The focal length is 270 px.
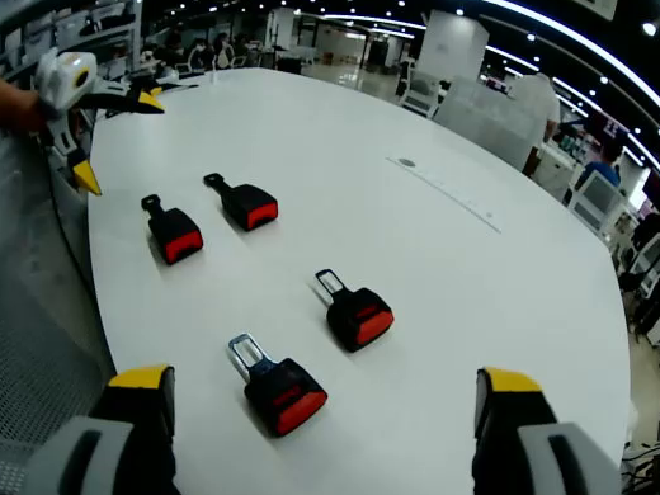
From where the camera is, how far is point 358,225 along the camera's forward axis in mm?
362

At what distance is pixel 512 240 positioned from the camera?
39.3 cm

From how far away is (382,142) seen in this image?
63.7 cm

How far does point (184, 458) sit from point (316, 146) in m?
0.579

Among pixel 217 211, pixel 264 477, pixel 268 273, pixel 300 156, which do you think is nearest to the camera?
pixel 264 477

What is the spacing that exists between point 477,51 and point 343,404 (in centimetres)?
623.2

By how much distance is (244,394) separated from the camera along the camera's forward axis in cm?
18.2

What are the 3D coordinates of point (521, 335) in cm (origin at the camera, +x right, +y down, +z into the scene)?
(23.1, 10.3, 25.0)

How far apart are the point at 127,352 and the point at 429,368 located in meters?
0.282

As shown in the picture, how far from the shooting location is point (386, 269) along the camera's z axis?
305mm

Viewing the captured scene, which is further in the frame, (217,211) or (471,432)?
(217,211)

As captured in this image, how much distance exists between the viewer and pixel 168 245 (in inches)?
9.95

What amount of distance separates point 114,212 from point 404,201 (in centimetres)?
47.9

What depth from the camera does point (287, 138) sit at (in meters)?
0.588

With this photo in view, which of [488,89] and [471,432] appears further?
[488,89]

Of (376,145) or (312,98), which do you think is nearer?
(376,145)

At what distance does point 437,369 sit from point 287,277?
0.584 feet

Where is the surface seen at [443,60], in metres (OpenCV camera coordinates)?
(2.474, -3.948, 4.300)

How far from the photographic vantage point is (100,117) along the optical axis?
85.8 cm

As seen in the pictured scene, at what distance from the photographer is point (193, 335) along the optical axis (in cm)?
21.3

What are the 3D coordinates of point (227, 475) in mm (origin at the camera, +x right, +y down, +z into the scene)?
(-70, 163, 130)

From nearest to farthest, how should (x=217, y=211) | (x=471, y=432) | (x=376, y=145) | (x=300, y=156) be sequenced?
1. (x=471, y=432)
2. (x=217, y=211)
3. (x=300, y=156)
4. (x=376, y=145)

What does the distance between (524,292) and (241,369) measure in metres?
0.367
